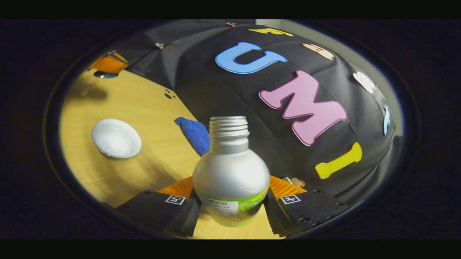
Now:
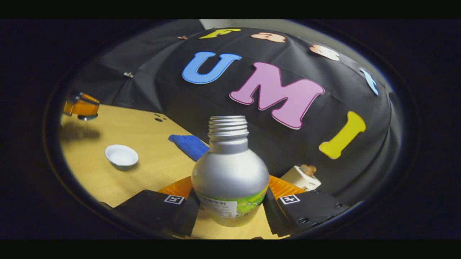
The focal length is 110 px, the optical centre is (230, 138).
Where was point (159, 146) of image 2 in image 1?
[163, 128]
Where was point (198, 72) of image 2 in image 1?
[236, 60]
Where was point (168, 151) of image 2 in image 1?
[172, 137]
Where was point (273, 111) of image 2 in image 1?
[295, 123]
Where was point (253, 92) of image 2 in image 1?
[285, 98]
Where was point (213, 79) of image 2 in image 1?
[248, 71]
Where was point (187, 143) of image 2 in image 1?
[195, 131]
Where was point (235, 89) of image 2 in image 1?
[267, 89]
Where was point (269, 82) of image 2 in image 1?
[304, 94]
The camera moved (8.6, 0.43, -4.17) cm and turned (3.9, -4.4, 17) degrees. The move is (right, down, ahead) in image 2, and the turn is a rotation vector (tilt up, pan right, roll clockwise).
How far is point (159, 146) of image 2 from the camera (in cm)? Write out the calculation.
Match in image 1: (163, 128)
Lens distortion: too large to triangulate
Depth: about 31.7 cm
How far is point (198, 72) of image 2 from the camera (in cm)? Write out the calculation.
Match in image 1: (236, 60)
Lens distortion: too large to triangulate
Depth: about 42.2 cm
